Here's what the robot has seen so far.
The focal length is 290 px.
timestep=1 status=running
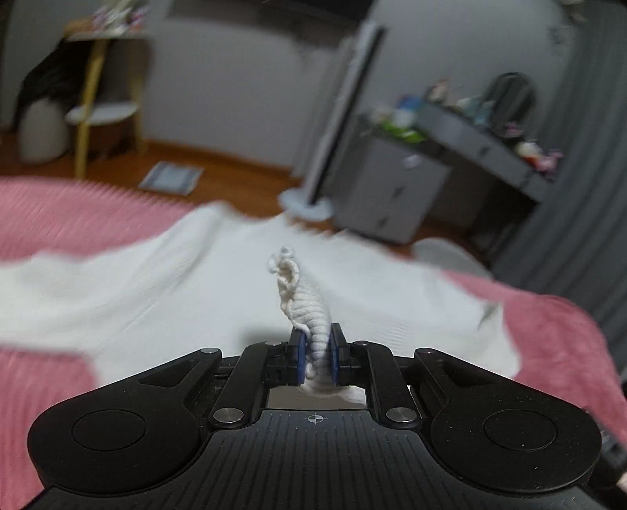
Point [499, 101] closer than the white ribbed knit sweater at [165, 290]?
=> no
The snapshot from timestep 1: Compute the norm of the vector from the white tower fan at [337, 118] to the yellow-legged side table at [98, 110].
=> The distance is about 124.1 centimetres.
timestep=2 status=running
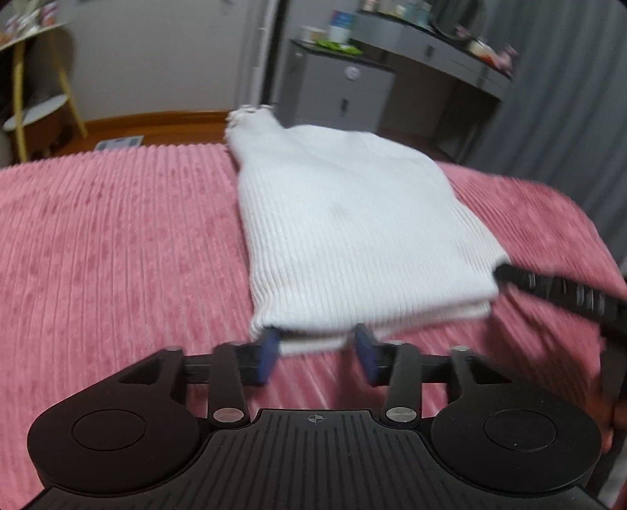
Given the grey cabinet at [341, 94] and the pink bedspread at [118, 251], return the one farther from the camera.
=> The farther one is the grey cabinet.
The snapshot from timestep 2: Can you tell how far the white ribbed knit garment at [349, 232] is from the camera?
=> Roughly 18.5 centimetres from the viewpoint.
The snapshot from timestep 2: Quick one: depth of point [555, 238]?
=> It's roughly 38.7 centimetres from the lens.
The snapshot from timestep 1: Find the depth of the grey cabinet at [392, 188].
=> The camera is 131.6 centimetres from the grey cabinet at [392, 188].
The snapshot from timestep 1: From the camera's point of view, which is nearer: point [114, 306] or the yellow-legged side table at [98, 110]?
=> Point [114, 306], it seems.
